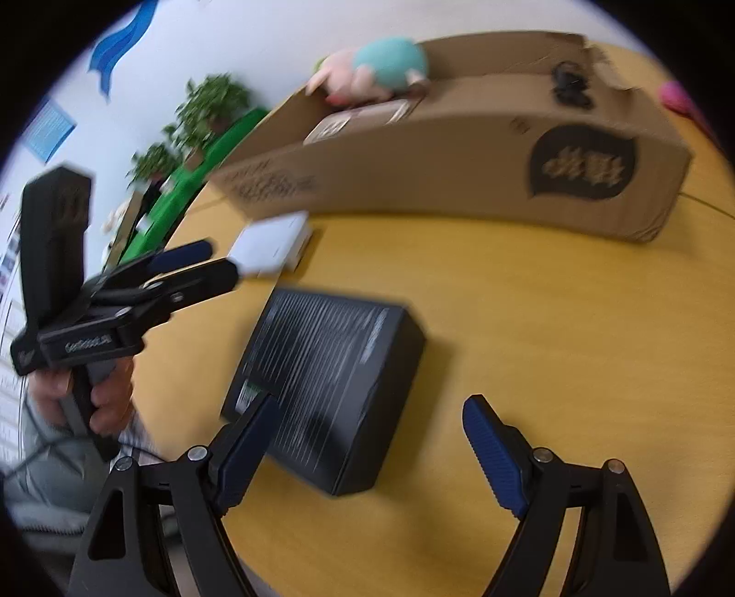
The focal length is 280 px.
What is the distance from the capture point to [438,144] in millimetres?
141

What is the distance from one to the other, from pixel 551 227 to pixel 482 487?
16.9 centimetres

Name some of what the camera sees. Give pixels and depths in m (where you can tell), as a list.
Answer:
- plush pig [372, 69]
- black flat box [322, 381]: 0.136 m
- cardboard box [460, 175]: 0.155 m

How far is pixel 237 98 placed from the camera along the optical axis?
0.872 m

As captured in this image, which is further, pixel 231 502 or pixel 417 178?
pixel 417 178

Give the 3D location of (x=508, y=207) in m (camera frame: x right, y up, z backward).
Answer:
(0.092, 0.073, -0.161)

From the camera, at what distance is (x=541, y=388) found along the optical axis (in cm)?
12.6

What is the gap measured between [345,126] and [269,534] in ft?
1.564

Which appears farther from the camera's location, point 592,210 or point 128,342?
point 592,210

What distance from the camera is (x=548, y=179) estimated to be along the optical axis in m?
0.124

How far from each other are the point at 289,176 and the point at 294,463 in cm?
22.4

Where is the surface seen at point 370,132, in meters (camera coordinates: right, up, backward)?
(0.001, 0.116, -0.150)

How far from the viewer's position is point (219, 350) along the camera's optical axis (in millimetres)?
255

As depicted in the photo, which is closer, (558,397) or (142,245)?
(558,397)

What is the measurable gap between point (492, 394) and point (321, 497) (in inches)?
4.76

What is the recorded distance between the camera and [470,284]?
171mm

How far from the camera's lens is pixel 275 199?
265mm

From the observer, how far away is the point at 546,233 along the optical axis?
0.522 feet
